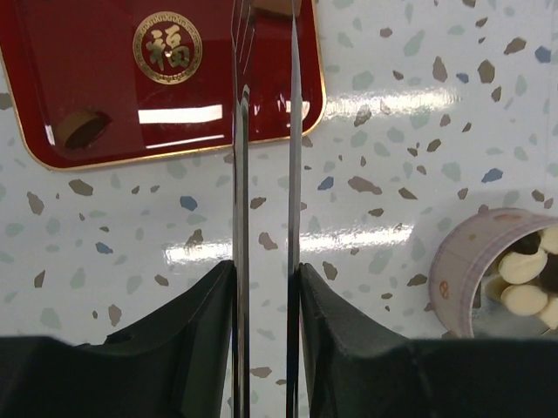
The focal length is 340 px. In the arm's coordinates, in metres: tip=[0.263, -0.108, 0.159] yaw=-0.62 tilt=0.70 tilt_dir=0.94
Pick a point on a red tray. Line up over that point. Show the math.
Red tray: pixel (78, 58)
Spot straight below the gripper: (271, 214)
Gap right in the picture: about -0.155 m
Gap up in the picture: about 0.128 m
Picture right, in the arm's axes = (cos(yaw), sin(yaw)) = (cos(-0.62), sin(-0.62)) = (0.814, -0.581)
Picture up, in the arm's axes = (-sin(yaw), cos(yaw)) = (0.581, 0.814)
Move = gap right * picture right + gap up * picture up = -0.155 * (0.814, -0.581) + 0.128 * (0.581, 0.814) = (-0.052, 0.194) m
Goal = tip + move = (0.263, -0.108) + (-0.052, 0.194) = (0.211, 0.086) m
Distance to move = sqrt((-0.052)^2 + 0.194^2) = 0.201 m
Already lined up (within 0.02 m)? 0.201 >= 0.02, so no
